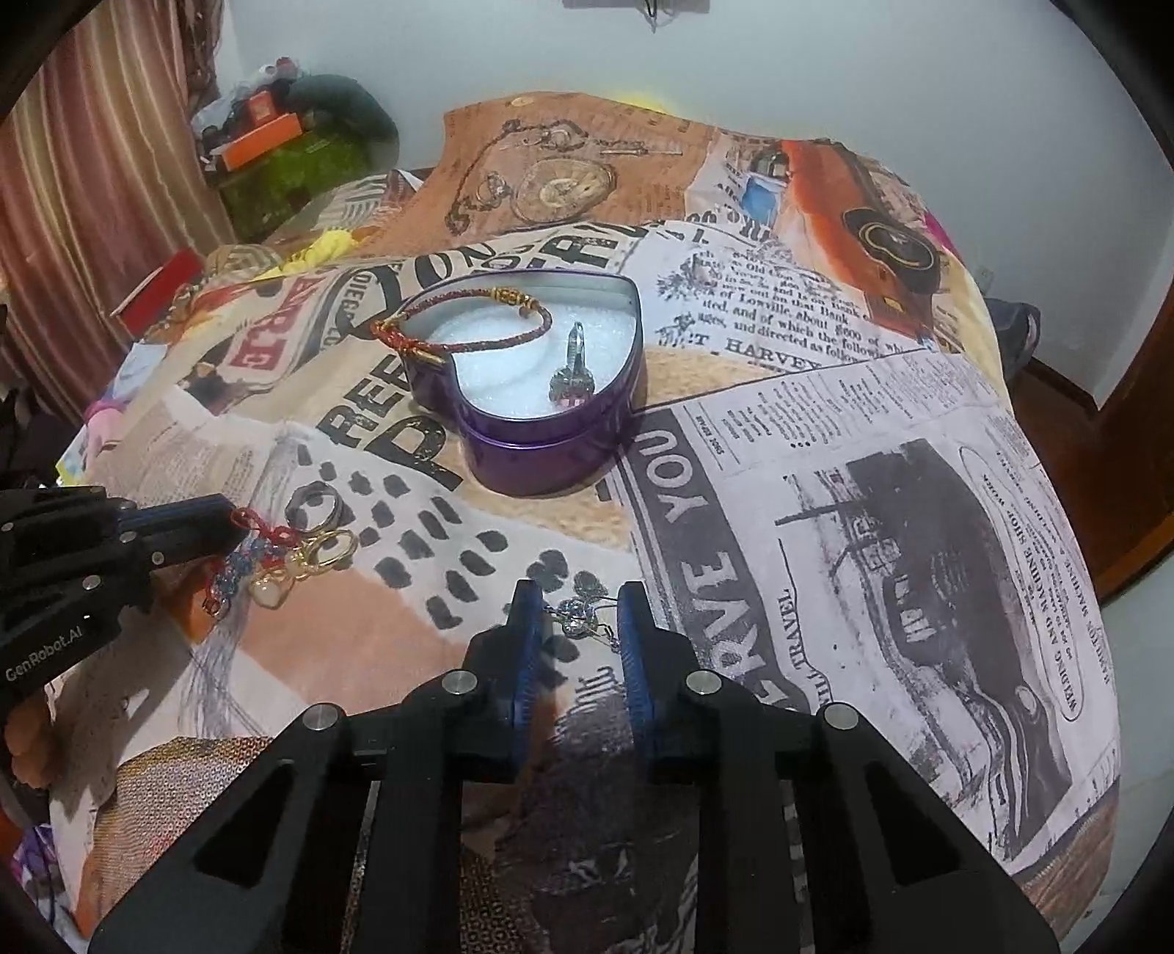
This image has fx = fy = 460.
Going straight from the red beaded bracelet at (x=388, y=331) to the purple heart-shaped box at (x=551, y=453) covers 79 mm.
